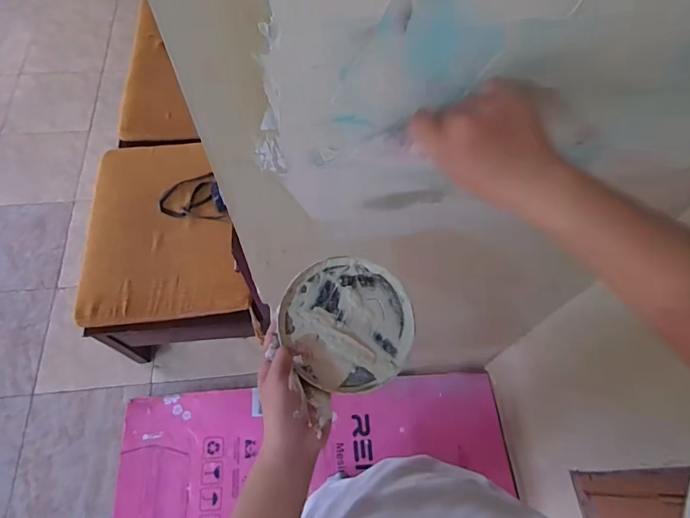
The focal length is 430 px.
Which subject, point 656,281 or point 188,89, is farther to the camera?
point 188,89

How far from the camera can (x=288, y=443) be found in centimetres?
40.7

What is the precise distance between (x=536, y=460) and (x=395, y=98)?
1236mm

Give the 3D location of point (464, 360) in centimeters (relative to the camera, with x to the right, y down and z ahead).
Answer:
(39.9, 33.9, 143.3)

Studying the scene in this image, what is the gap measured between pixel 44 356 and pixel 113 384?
0.859ft

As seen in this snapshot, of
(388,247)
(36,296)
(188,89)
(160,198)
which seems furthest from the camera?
(36,296)

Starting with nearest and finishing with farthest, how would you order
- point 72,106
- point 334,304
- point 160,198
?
point 334,304
point 160,198
point 72,106

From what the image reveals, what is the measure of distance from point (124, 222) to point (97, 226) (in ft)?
0.252

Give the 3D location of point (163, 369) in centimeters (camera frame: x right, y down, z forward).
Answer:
(-62.3, 37.8, 147.6)

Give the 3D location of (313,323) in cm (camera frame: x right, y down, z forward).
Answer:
(-3.5, 7.2, 48.3)

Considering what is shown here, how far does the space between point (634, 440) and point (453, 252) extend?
681 millimetres

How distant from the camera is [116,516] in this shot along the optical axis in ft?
4.117

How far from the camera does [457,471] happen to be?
0.540m

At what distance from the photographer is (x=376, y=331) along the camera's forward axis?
494 millimetres

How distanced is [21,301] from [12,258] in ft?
0.603

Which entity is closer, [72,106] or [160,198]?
[160,198]

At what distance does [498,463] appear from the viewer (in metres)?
1.371

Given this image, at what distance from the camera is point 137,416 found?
1.396m

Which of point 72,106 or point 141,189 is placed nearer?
point 141,189

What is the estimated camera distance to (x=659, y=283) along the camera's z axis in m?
0.323

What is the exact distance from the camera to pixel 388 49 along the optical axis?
368mm

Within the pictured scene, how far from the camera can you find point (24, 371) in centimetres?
144.0

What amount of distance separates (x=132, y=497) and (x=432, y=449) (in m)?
0.938
